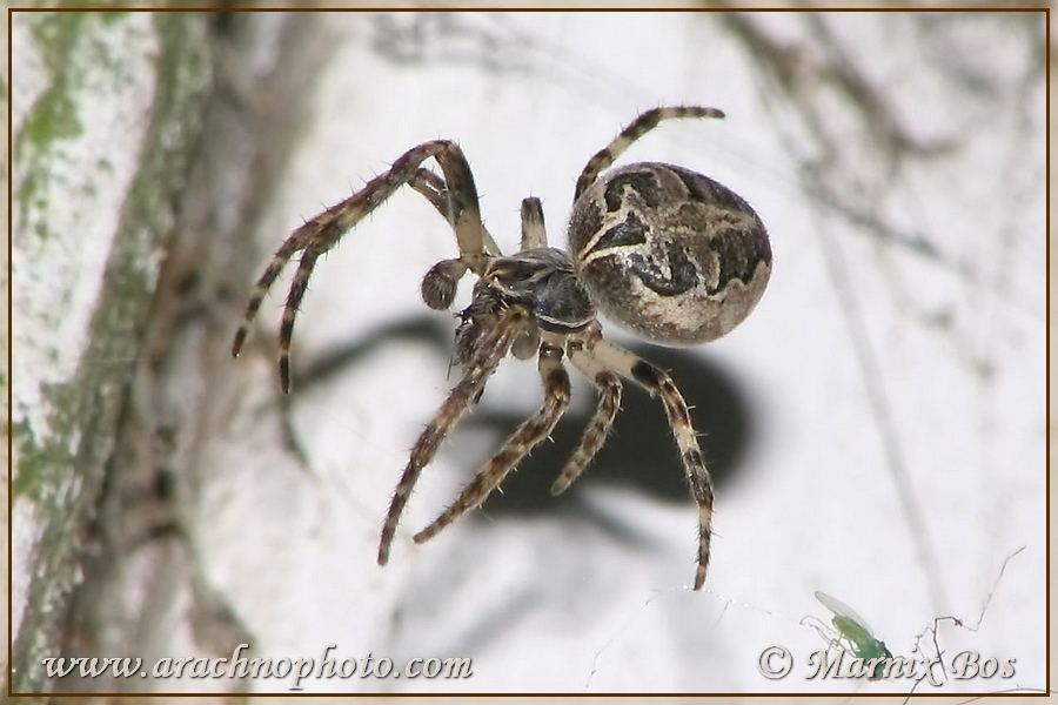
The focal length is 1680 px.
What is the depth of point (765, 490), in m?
0.06
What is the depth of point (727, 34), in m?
0.07
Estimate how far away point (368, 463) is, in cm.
6.2
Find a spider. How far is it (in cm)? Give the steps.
Position in the image: (556, 300)
Edge pixels: (232, 351), (768, 267)
Span in pixels = √((768 - 232)² + (351 - 267)²) = 543 px
Actual span ≈ 1.7 cm
Distance = focal length · actual span / span in pixels = 1680 · 1.7 / 543 = 5.3 cm
